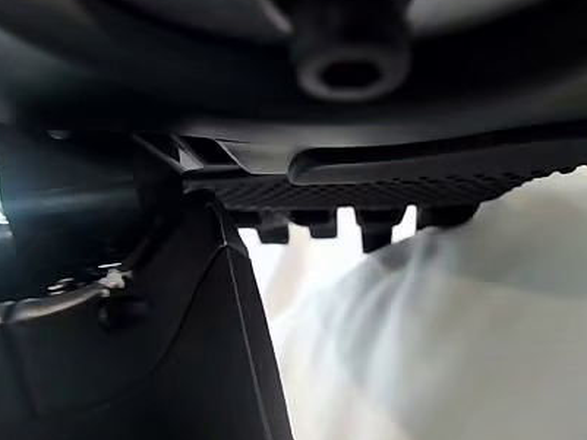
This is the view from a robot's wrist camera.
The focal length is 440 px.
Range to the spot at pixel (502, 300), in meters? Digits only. 0.154
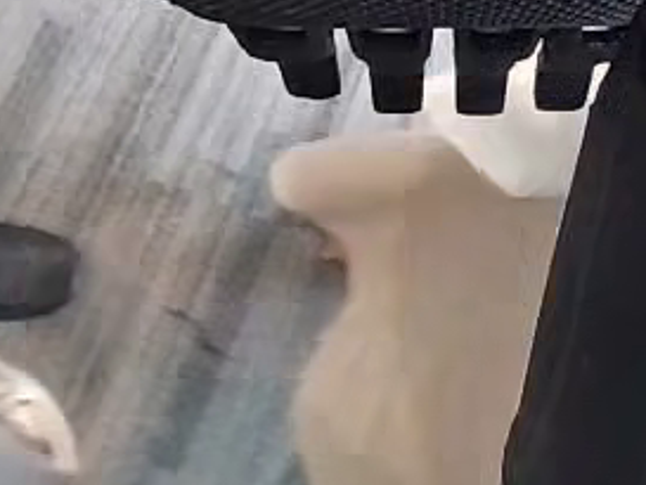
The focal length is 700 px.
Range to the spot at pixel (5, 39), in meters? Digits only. 0.535
